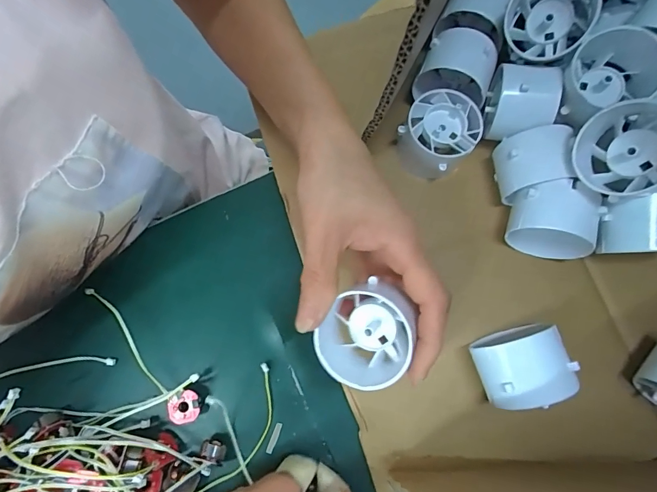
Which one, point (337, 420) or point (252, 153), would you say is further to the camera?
point (252, 153)

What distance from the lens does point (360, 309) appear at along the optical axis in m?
0.216

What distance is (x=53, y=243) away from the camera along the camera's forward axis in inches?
7.56

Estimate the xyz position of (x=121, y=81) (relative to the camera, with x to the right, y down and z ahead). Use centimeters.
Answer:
(-9.6, -7.7, 17.9)

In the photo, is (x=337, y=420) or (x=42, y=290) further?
(x=337, y=420)

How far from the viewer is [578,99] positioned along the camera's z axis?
233 millimetres

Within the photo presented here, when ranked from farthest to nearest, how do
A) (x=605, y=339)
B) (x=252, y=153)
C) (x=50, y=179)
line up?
(x=252, y=153)
(x=605, y=339)
(x=50, y=179)

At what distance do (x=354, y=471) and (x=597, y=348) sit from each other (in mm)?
179

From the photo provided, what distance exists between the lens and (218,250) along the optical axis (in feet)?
0.929

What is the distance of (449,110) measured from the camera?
0.253 metres

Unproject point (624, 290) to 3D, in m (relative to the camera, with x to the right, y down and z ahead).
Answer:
(0.201, 0.030, 0.261)

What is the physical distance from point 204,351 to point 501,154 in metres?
0.236

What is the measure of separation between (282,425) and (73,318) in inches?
6.29

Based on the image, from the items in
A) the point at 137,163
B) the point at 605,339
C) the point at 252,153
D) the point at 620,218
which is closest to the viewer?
the point at 137,163

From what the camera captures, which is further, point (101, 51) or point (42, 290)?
point (42, 290)

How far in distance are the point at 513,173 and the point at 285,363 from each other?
192 mm

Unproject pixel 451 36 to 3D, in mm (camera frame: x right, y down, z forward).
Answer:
(82, -139, 254)

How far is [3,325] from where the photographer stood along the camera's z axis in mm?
196

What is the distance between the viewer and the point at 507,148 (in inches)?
9.54

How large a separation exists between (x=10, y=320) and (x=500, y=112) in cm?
30.9

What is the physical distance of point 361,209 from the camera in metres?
0.192

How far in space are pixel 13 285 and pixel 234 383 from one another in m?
0.137

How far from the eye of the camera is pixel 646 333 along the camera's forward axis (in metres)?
0.256
